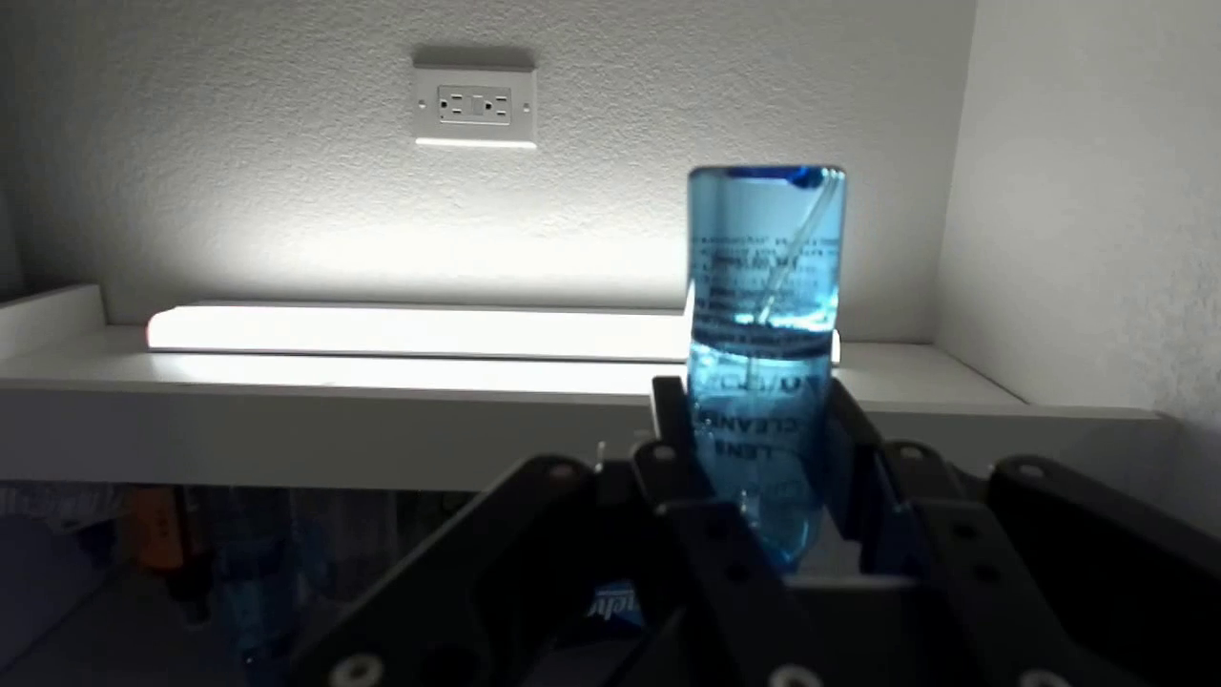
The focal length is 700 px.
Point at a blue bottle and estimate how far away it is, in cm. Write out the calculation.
Location: (765, 218)
Edge pixels: (688, 368), (830, 368)
Size in the image = 830 - 688 = 142 px
Physical size ~ 2.9 cm
Distance = focal length * physical size / size in the image = 700 * 2.9 / 142 = 14.3 cm
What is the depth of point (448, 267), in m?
0.70
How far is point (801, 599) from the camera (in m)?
0.09
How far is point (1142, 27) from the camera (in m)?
0.44
